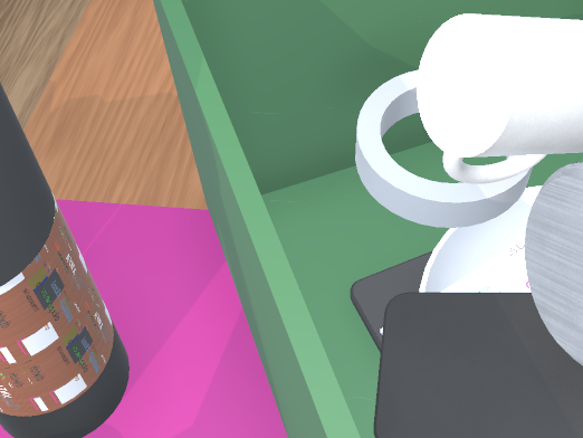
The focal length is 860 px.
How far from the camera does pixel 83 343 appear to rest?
459mm

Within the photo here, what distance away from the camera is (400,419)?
37.3 cm

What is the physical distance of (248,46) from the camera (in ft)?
1.659

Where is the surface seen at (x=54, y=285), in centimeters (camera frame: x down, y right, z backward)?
(3.3, -11.6, -41.7)

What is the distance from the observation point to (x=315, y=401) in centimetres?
27.0

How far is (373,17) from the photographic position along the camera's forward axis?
0.521 meters

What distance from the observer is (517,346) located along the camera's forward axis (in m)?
0.377

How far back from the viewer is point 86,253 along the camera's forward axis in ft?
1.945

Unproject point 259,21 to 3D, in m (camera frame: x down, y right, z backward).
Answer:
(-0.114, -0.018, -0.495)

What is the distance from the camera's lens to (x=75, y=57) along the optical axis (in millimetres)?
728

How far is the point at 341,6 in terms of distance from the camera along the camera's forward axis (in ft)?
1.660
